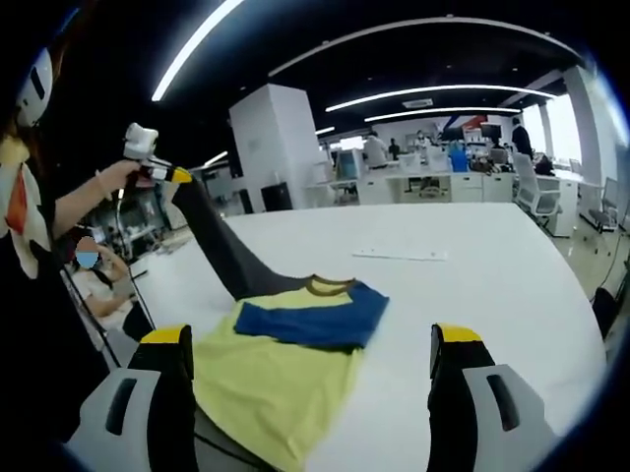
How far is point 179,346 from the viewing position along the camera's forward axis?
75 mm

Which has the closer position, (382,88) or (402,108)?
(382,88)

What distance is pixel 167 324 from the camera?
0.466 m

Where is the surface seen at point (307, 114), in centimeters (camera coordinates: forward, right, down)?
(329.2, -5.9, -219.3)

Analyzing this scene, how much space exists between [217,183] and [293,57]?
13.849 feet

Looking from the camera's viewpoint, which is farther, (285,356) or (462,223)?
(462,223)

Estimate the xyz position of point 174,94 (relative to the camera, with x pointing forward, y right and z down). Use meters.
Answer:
(2.209, -2.172, -2.265)

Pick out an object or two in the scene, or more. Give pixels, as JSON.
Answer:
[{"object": "white counter", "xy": [492, 275]}]

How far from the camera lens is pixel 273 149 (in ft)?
9.743

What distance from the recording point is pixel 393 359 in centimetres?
27.4

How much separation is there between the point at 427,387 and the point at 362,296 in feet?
0.852

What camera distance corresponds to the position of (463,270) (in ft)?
1.374

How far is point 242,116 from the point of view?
3.011 m

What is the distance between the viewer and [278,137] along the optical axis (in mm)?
2845

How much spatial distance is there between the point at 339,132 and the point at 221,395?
21.327ft

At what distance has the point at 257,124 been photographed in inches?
115.36

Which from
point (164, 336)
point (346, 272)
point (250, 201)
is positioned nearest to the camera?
point (164, 336)

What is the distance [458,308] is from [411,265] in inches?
8.19
